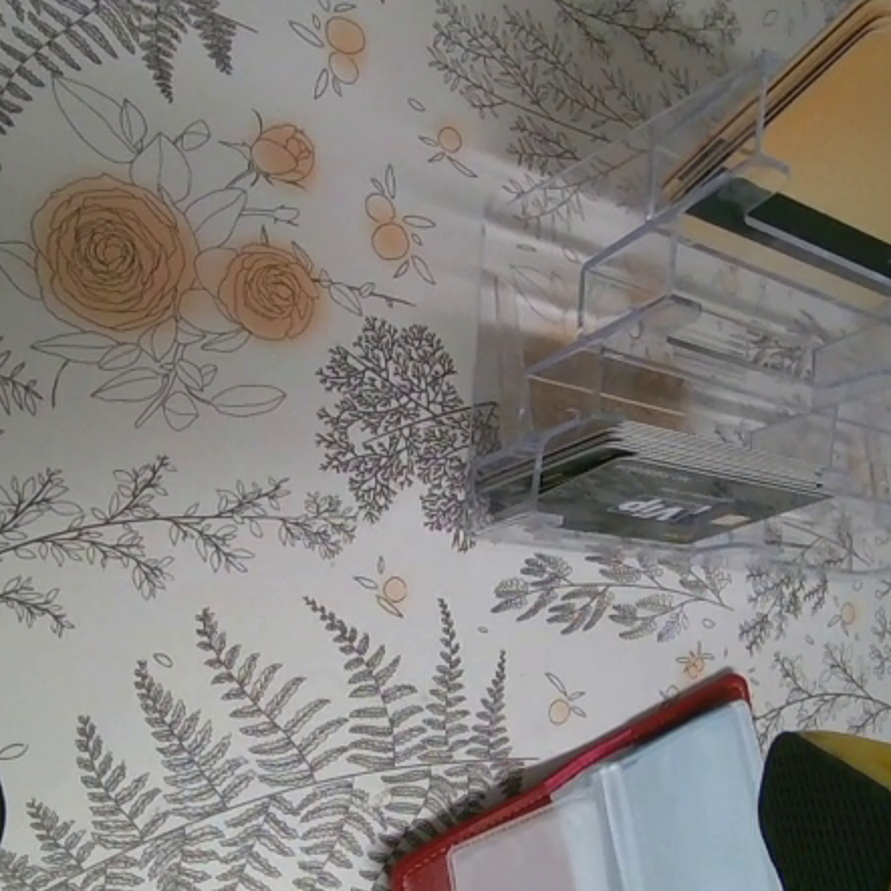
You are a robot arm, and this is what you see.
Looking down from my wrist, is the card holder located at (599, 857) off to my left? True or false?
false

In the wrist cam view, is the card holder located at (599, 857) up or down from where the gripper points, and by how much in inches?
5.5 in down

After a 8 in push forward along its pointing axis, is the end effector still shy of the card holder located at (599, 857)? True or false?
false

